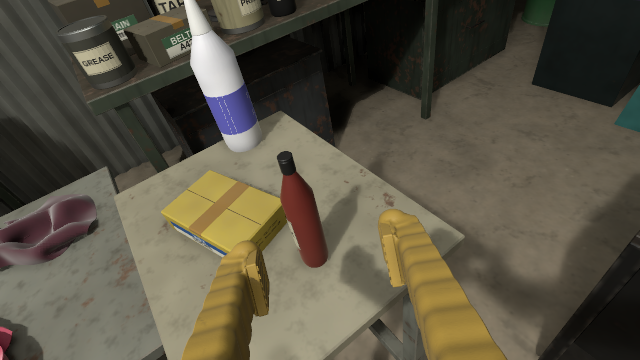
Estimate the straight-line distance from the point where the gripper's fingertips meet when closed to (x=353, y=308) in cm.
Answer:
17.2

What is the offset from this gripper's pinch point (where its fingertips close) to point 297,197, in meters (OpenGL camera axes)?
(-0.025, 0.034, -0.103)

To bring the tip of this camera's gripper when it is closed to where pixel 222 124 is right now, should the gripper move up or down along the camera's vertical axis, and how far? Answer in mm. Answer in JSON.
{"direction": "up", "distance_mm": 150}

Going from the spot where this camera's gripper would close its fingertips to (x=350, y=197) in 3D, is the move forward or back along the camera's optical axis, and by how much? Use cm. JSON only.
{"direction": "forward", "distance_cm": 26.4}

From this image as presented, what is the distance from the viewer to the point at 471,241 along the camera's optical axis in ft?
4.370

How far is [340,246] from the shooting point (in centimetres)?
43.2

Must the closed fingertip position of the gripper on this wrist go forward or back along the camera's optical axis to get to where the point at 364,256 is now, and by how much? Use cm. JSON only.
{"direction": "forward", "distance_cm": 18.7}

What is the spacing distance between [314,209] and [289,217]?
28 mm

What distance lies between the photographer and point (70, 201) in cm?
70.5

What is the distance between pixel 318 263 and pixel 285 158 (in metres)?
0.160

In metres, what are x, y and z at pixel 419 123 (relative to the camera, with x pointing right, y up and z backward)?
(0.590, 0.335, -1.960)

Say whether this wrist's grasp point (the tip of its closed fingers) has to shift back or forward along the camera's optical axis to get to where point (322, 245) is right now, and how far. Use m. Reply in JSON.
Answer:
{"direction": "forward", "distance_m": 0.165}

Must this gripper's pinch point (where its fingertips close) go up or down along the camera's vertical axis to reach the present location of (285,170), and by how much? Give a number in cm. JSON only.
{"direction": "up", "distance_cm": 6.1}

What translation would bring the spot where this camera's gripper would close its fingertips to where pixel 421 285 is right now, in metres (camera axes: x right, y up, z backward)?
(0.038, 0.010, 0.098)

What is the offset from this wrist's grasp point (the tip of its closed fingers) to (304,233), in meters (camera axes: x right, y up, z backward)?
(-0.019, -0.007, -0.136)

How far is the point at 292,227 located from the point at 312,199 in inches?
1.68

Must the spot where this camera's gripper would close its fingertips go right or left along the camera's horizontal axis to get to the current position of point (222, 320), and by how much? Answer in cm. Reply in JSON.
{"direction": "left", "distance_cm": 4.3}

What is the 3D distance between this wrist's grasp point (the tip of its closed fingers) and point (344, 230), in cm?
22.4

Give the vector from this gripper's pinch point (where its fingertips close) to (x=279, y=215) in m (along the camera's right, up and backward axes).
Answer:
(-0.058, 0.003, -0.226)

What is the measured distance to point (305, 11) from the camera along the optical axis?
47.05 inches
